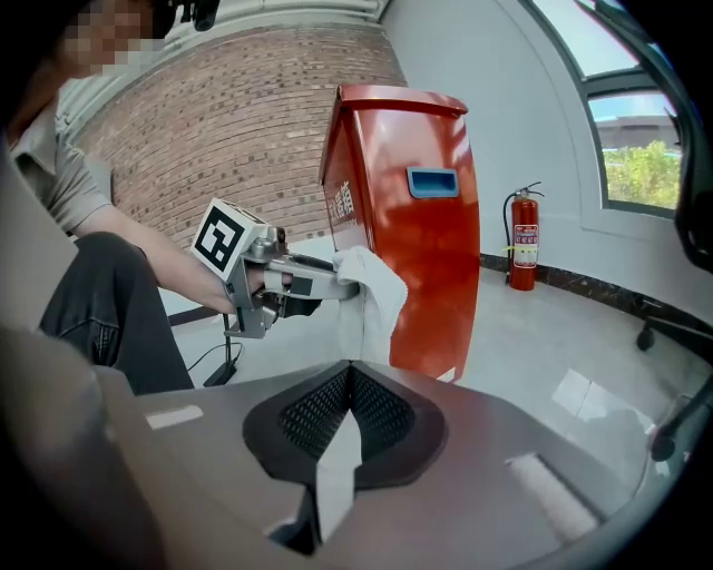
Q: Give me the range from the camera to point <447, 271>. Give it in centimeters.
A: 21.6 centimeters, roughly.
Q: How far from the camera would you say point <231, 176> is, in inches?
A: It's about 34.1 inches away.
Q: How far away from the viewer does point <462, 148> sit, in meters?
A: 0.176 meters or so.
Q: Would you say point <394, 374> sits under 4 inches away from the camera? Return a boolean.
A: True
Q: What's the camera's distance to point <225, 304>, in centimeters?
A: It's roughly 17.8 centimeters from the lens.
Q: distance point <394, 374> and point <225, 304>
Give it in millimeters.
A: Estimated: 205 millimeters.
